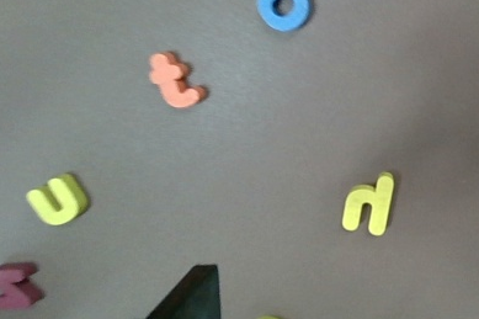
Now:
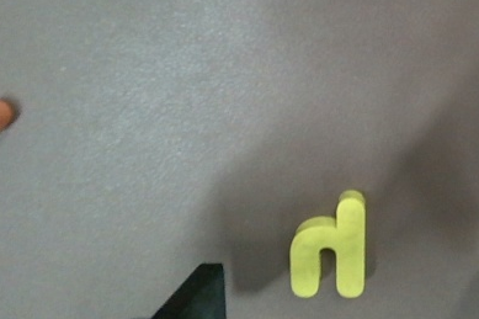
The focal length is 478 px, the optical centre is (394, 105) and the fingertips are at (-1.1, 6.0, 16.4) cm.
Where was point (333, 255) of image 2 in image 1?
[370, 207]
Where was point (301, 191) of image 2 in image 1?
[358, 167]
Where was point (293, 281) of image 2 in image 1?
[344, 219]
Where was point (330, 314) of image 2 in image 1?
[361, 244]
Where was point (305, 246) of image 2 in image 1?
[355, 200]
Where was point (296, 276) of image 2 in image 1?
[346, 216]
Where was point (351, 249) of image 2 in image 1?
[381, 206]
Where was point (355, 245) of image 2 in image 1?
[384, 204]
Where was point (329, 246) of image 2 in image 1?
[368, 202]
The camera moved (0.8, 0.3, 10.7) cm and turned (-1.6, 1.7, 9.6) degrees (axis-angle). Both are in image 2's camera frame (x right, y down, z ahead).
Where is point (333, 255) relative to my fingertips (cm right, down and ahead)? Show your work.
Same point in image 1: (370, 207)
Lens distortion: small
Without the rotation = (370, 207) rotated by (1.6, -1.7, -9.6) degrees = (372, 197)
Disparity in y = 197 - 255 = -58 px
Pixels from centre = 197 - 105 = 92 px
Depth = (focal length * move down - pixels from centre * move ahead) / disparity = (478 * 0.3 - 92 * 10.7) / (-58) = (143.4 - 984.4) / (-58) = -841 / (-58) = 14.5 cm
Right of the camera = (x - centre x) * depth / focal length = (333 - 394) * 14.5 / 478 = -1.9 cm
Down from the camera = (y - centre y) * depth / focal length = (255 - 105) * 14.5 / 478 = 4.6 cm
Offset = (right, down, depth) - fingertips = (-1.9, 4.6, 14.5) - (-1.1, 6.0, 16.4) = (-0.8, -1.4, -1.9) cm
Between the fingers? maybe
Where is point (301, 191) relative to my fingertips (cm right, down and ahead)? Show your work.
Same point in image 1: (358, 167)
Lens distortion: small
Without the rotation = (358, 167) rotated by (1.6, -1.7, -9.6) degrees = (354, 160)
Disparity in x = 354 - 301 = 53 px
Pixels from centre = 354 - 394 = -40 px
Depth = (focal length * move right - pixels from centre * move ahead) / disparity = (478 * 0.8 - (-40) * 10.7) / 53 = (382.4 - (-428)) / 53 = 810.4 / 53 = 15.3 cm
Right of the camera = (x - centre x) * depth / focal length = (301 - 394) * 15.3 / 478 = -3.0 cm
Down from the camera = (y - centre y) * depth / focal length = (191 - 105) * 15.3 / 478 = 2.8 cm
Offset = (right, down, depth) - fingertips = (-3.0, 2.8, 15.3) - (-1.1, 6.0, 16.4) = (-1.9, -3.2, -1.1) cm
Between the fingers? no
